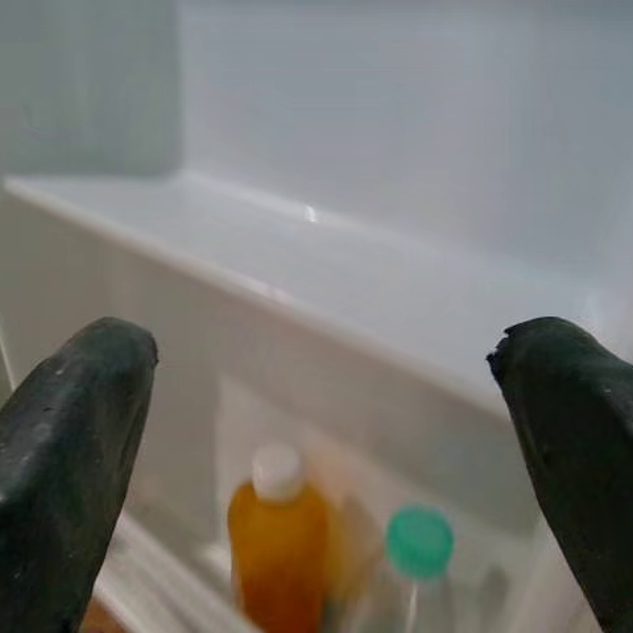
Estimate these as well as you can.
Prompt: Would pushing the green cap at (418, 541) toward the orange juice bottle at (277, 521) send it rightward in this image?
Response: no

Prompt: Which direction, right or left as seen in the image, should the white cap at (277, 464) be nudged to get it closer to the green cap at (418, 541)?
Response: right

